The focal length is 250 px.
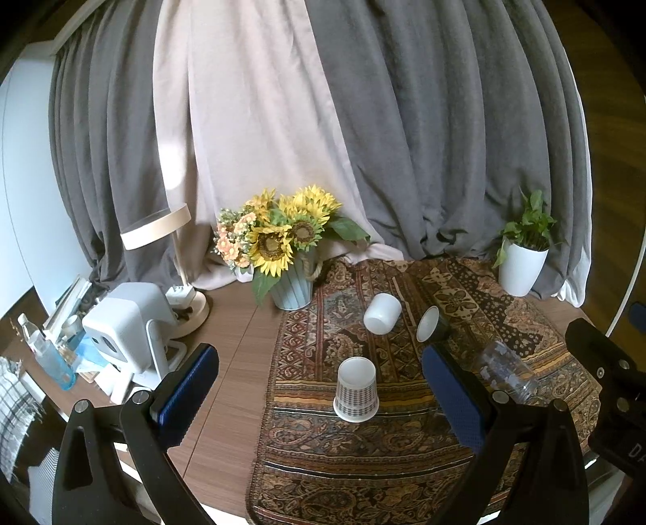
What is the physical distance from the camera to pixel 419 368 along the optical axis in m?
0.397

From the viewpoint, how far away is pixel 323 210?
0.499 m

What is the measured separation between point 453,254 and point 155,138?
93.3cm

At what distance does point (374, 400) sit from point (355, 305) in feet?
0.923

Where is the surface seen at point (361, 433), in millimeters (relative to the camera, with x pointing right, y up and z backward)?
(62, -235, -310)

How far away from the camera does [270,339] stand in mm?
511

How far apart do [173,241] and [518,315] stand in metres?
0.921

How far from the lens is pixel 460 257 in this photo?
0.646 metres

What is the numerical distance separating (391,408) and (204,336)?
0.437 m

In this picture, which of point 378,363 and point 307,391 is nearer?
point 307,391

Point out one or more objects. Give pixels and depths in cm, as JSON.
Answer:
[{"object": "checkered white paper cup", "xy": [355, 390], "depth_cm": 29.4}, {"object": "white potted plant", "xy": [520, 269], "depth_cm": 46.6}, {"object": "desk lamp", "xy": [178, 259], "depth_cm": 62.6}, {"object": "dark green cup", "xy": [431, 324], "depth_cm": 42.8}, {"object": "patterned cloth", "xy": [363, 456], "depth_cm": 27.6}, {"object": "sunflower vase", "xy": [291, 288], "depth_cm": 54.8}]

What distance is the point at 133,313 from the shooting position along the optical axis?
33.7 cm

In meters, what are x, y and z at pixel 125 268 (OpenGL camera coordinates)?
(-0.758, 0.022, -0.751)

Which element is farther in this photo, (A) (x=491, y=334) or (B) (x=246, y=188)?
(B) (x=246, y=188)

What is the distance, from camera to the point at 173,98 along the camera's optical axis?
433 millimetres

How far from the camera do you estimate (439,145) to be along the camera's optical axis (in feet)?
1.604

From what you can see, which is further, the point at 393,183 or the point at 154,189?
the point at 154,189

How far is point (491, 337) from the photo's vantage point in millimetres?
423
